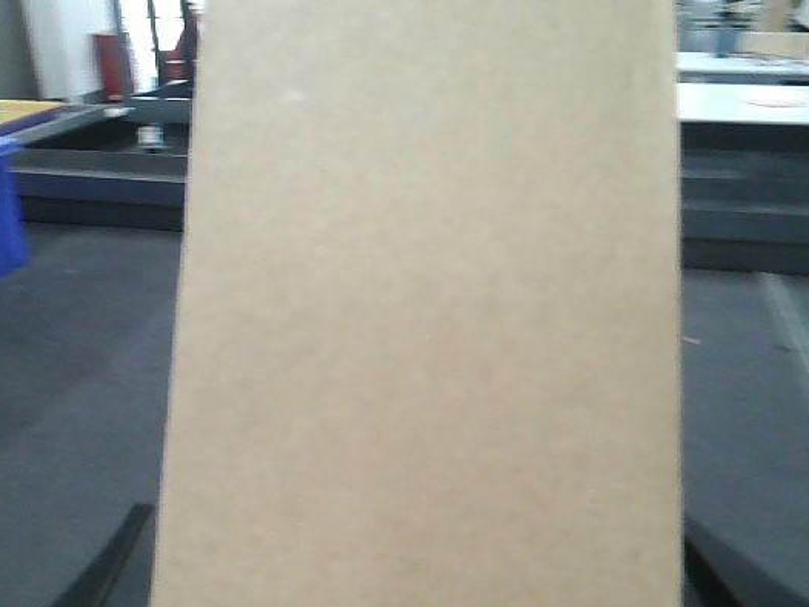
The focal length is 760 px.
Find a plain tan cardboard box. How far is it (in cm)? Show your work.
Pixel: (422, 500)
Opposite edges: (174, 368), (675, 368)
Size in pixels = 675 − 174 = 501 px
Physical size ≈ 5.8 cm
Depth = focal length × physical size ÷ size in pixels = 760 × 5.8 ÷ 501 = 8.8 cm
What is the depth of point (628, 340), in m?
0.086
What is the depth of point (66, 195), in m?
1.233
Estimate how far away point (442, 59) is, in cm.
9.0
